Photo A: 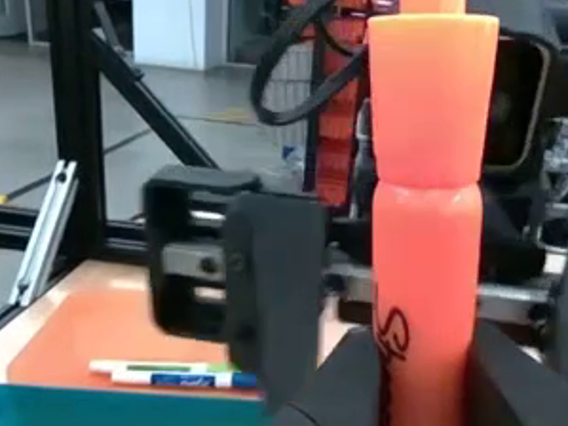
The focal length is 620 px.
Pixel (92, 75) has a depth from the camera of 62 cm.
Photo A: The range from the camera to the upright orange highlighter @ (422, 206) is 8 cm.
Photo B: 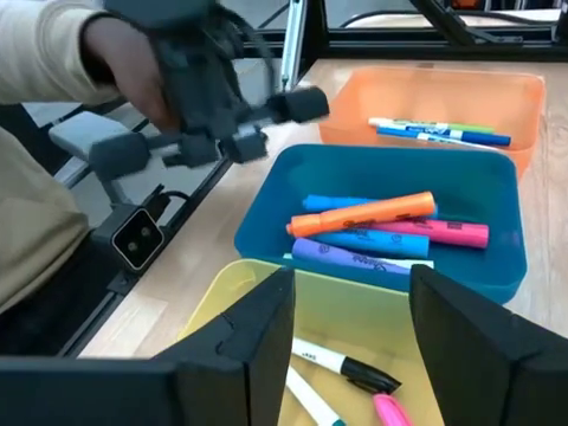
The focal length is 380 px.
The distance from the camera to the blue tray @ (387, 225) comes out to 31 cm.
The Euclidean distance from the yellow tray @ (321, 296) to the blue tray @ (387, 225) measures 10 cm.
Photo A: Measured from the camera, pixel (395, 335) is 9 cm away.
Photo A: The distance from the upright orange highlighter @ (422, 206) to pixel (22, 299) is 57 cm.
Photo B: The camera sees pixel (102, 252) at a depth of 33 cm.
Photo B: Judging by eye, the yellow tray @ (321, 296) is 24 cm from the camera.
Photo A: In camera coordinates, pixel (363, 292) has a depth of 18 cm.
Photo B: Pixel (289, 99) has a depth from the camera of 29 cm.
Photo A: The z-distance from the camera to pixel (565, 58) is 17 cm.
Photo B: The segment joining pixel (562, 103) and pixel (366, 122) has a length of 22 cm.
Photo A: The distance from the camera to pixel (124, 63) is 61 cm.
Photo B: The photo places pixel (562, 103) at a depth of 41 cm.
